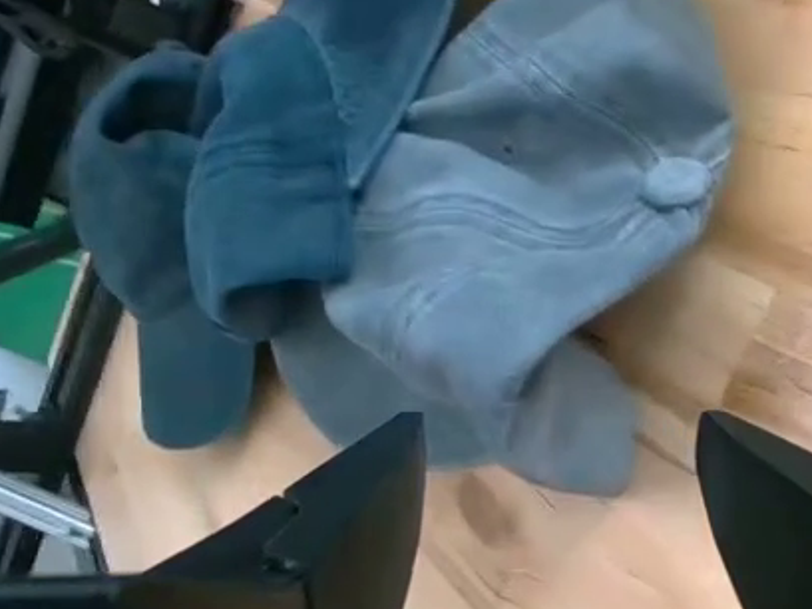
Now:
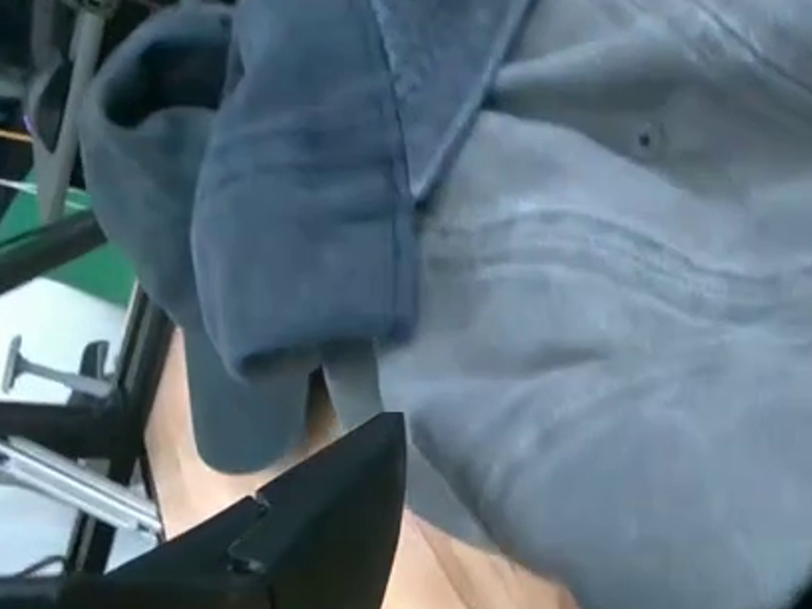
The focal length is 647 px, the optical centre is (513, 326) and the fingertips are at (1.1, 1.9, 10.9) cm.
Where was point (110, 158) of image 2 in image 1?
[102, 166]
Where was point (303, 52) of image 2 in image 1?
[274, 87]
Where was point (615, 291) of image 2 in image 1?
[485, 239]
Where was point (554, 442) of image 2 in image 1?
[435, 295]
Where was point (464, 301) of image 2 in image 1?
[385, 257]
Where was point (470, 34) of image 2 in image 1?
[391, 79]
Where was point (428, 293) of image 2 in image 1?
[360, 252]
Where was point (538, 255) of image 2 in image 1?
[435, 221]
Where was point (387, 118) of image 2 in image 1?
[332, 133]
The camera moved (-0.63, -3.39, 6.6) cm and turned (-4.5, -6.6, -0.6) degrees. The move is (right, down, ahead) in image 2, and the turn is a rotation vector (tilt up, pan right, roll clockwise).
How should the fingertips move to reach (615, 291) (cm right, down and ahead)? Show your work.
Match in image 1: (485, 239)
Lens distortion: small
Without the rotation = (485, 239) rotated by (4.5, 6.6, 0.6) degrees = (561, 186)
Parallax in y = 186 - 291 = -105 px
Pixels from centre = 186 - 326 = -140 px
Depth = (focal length · move down - pixels from centre · move ahead) / parallax = (647 · (-3.39) - (-140) · 6.6) / (-105) = (-2193.33 - (-924)) / (-105) = -1269.33 / (-105) = 12.1 cm
Right of the camera = (x - centre x) · depth / focal length = (615 - 513) · 12.1 / 647 = 1.9 cm
Down from the camera = (y - centre y) · depth / focal length = (291 - 326) · 12.1 / 647 = -0.7 cm
From the fingertips = (right, down, depth) - fingertips = (1.9, -0.7, 12.1) - (1.1, 1.9, 10.9) = (0.8, -2.6, 1.2) cm
Would the fingertips close on that exact spot? no
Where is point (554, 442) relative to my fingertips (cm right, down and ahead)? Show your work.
Match in image 1: (435, 295)
Lens distortion: small
Without the rotation = (435, 295) rotated by (4.5, 6.6, 0.6) degrees = (510, 244)
Parallax in y = 244 - 442 = -198 px
Pixels from centre = 244 - 326 = -82 px
Depth = (focal length · move down - pixels from centre · move ahead) / parallax = (647 · (-3.39) - (-82) · 6.6) / (-198) = (-2193.33 - (-541.2)) / (-198) = -1652.13 / (-198) = 8.3 cm
Right of the camera = (x - centre x) · depth / focal length = (554 - 513) · 8.3 / 647 = 0.5 cm
Down from the camera = (y - centre y) · depth / focal length = (442 - 326) · 8.3 / 647 = 1.5 cm
From the fingertips = (right, down, depth) - fingertips = (0.5, 1.5, 8.3) - (1.1, 1.9, 10.9) = (-0.6, -0.4, -2.6) cm
Would the fingertips close on that exact spot? maybe
